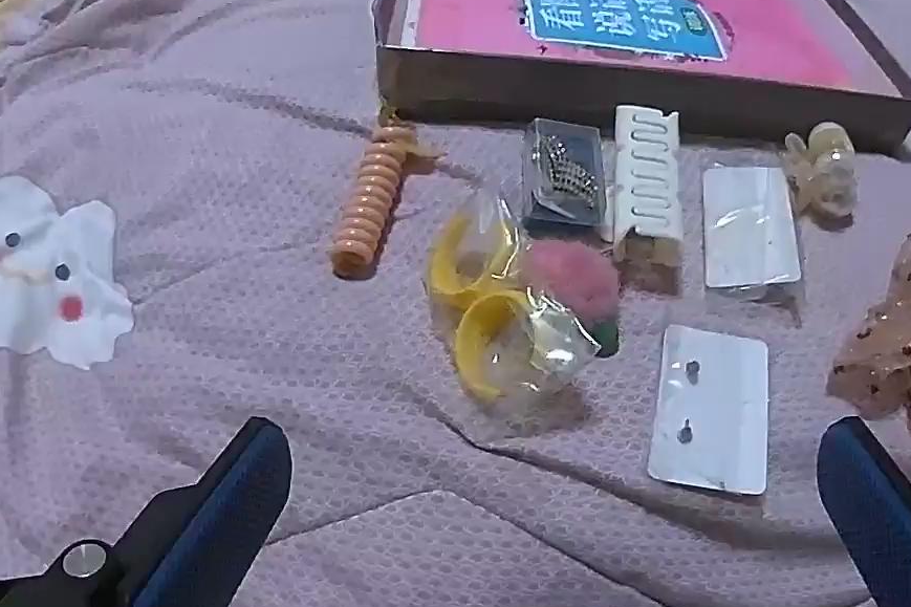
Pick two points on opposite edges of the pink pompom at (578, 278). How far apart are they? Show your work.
Real size: about 3.8 cm
Edge pixels: (531, 244), (618, 307)
Apparent size = sqrt((618 - 531)^2 + (307 - 244)^2) = 107 px
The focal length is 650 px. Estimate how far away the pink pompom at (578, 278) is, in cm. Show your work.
Distance = focal length * real size / apparent size = 650 * 3.8 / 107 = 23.1 cm
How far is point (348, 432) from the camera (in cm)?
19.5
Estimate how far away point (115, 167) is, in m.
0.255
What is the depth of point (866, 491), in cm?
9.0
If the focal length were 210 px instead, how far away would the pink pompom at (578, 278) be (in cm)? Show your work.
Distance = focal length * real size / apparent size = 210 * 3.8 / 107 = 7.5 cm
